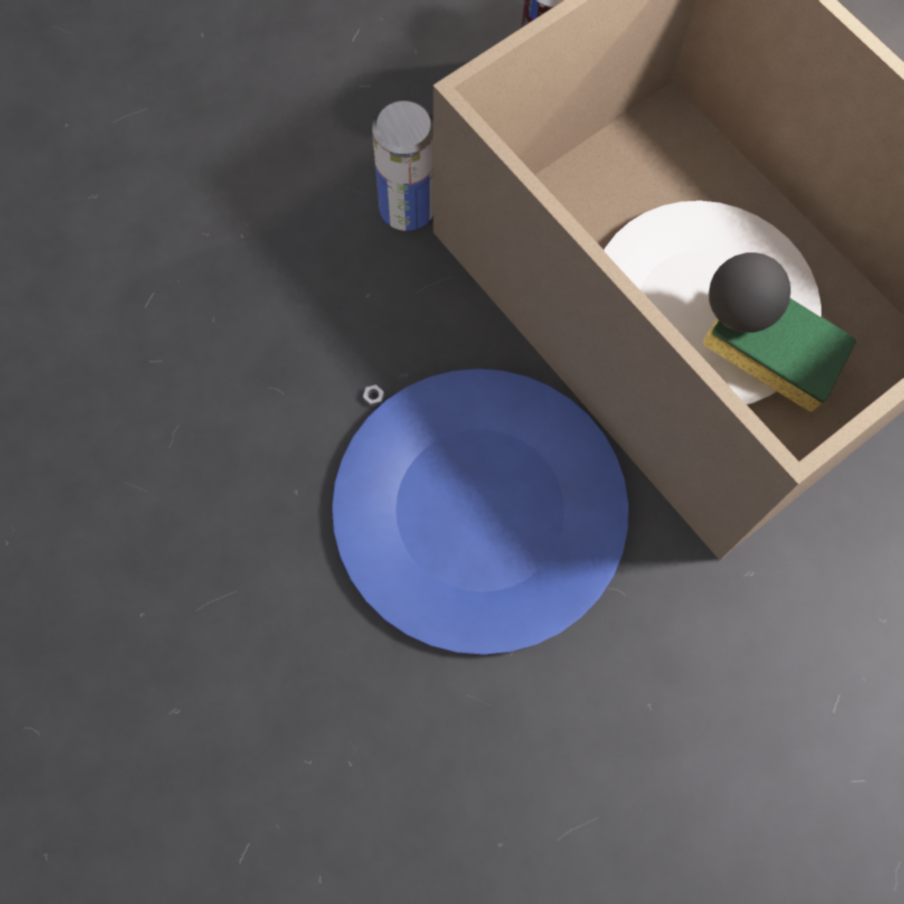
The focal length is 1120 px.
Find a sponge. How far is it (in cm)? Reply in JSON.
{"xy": [788, 353], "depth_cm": 96.4}
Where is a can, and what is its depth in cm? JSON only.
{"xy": [404, 164], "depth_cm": 95.1}
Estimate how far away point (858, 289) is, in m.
1.04
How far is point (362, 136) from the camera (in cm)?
109.3
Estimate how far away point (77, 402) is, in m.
1.00
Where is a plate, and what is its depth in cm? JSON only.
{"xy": [480, 511], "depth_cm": 96.9}
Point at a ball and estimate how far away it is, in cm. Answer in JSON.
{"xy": [749, 292], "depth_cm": 90.5}
